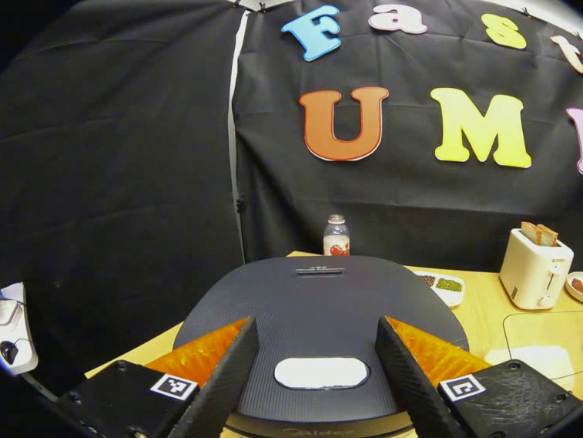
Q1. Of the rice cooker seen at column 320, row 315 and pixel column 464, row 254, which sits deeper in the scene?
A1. pixel column 464, row 254

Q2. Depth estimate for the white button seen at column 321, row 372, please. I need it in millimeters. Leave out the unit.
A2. 116

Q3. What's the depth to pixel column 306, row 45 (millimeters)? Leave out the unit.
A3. 731

